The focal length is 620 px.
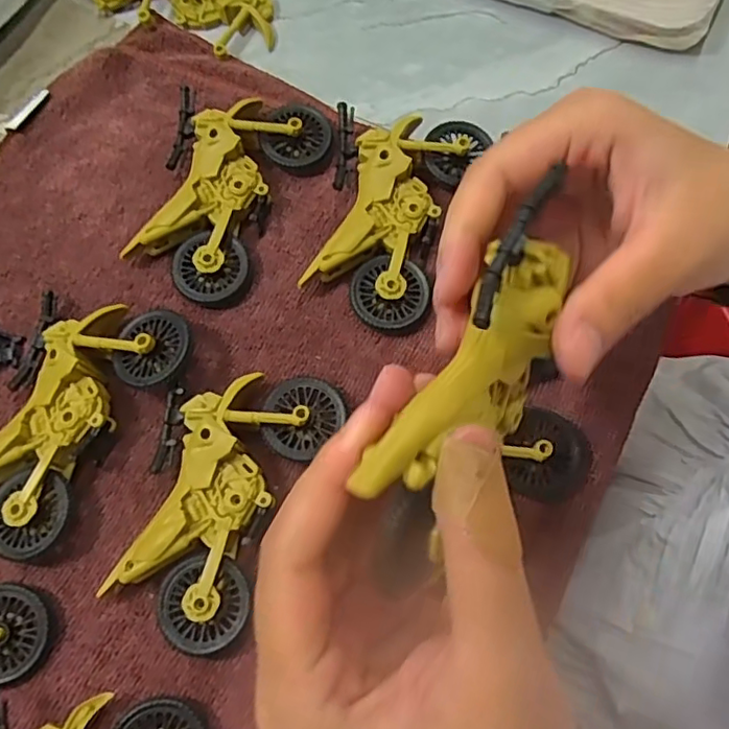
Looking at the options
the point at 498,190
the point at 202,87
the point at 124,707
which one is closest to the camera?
the point at 498,190

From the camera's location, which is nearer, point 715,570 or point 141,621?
point 141,621

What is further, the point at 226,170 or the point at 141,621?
the point at 226,170

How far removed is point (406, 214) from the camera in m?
0.295

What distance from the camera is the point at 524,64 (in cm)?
35.2

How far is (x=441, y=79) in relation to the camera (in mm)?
350

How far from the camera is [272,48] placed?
356 millimetres

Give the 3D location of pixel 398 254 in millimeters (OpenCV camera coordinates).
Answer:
(16, -52, 290)

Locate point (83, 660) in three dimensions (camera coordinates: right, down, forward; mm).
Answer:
(-112, 118, 246)

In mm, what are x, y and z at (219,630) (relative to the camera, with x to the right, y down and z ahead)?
(-57, 104, 242)

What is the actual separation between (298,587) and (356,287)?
0.174 meters

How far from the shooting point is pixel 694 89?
0.346 metres

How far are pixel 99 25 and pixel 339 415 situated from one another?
27.8 cm

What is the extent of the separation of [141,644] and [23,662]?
0.144ft

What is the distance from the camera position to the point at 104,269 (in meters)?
0.304

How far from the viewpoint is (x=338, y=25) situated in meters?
0.363

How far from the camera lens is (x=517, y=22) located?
36.4 cm

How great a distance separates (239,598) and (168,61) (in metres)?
0.283

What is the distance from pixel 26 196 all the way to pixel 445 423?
276 millimetres

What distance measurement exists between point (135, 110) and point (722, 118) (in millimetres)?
323

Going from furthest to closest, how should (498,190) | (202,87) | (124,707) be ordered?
(202,87), (124,707), (498,190)

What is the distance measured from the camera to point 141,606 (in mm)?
253

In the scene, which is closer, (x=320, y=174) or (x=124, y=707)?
(x=124, y=707)
